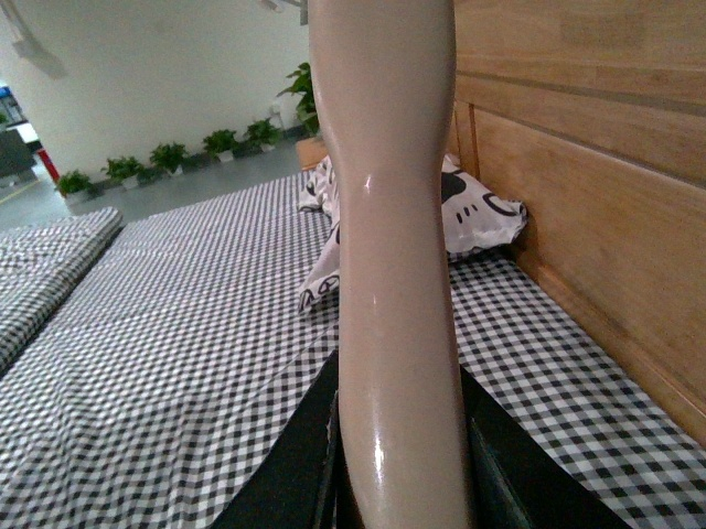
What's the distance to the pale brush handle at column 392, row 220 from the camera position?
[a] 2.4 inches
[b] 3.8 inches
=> b
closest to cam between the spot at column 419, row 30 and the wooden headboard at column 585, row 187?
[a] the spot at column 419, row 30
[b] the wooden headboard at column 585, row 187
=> a
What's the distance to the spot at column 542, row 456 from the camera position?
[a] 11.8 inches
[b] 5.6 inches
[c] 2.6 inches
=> c
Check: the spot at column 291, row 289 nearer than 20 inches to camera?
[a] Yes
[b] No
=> b
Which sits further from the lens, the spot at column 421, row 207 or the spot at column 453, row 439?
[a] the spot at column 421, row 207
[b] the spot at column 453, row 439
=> a
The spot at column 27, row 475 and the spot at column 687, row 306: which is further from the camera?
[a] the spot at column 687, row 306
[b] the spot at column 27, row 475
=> b
